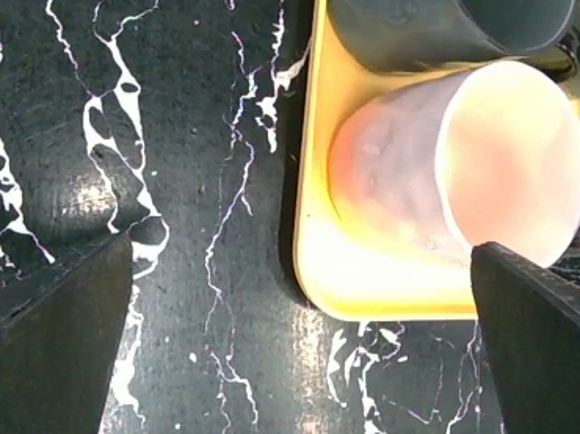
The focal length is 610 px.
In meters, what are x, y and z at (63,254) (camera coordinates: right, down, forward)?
(-0.090, 0.015, 0.249)

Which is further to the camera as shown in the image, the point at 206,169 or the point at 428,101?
the point at 206,169

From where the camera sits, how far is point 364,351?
32.4cm

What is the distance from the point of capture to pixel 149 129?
263 millimetres

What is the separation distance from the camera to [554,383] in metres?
0.102

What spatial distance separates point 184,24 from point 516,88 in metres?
0.148

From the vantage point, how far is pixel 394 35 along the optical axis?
265mm

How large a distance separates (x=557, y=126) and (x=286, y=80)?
0.126 meters

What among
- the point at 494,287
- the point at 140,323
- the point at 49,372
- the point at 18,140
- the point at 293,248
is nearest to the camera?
the point at 49,372

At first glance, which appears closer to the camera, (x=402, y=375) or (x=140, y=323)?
(x=140, y=323)

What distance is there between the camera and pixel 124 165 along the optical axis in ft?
0.849

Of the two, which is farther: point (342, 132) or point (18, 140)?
point (342, 132)

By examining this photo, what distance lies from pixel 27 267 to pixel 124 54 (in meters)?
0.095

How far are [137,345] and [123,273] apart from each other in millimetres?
129

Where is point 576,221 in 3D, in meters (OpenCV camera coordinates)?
(0.119, 0.002, 0.251)

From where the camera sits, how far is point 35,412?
98 millimetres

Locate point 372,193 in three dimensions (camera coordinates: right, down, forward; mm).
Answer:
(36, -11, 265)

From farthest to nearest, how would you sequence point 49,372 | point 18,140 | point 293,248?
point 293,248 > point 18,140 > point 49,372

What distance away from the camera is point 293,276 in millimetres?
301

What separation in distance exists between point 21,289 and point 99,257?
0.023 metres

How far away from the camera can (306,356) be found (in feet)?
1.007

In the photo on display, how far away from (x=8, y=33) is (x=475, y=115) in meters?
0.199

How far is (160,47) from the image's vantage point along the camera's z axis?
264 millimetres
